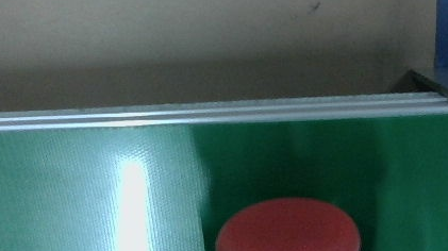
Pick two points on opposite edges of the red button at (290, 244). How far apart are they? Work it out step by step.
True size ≈ 4.0 cm
Edges: (216, 244), (360, 244)
Size in pixels = 360 - 216 = 144 px
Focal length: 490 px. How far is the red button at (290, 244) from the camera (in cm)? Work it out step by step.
Distance = focal length * true size / size in pixels = 490 * 4.0 / 144 = 13.6 cm
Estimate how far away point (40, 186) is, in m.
0.161
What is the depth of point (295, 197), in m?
0.154
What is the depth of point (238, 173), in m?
0.154
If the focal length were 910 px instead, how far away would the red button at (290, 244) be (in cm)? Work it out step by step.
Distance = focal length * true size / size in pixels = 910 * 4.0 / 144 = 25.3 cm
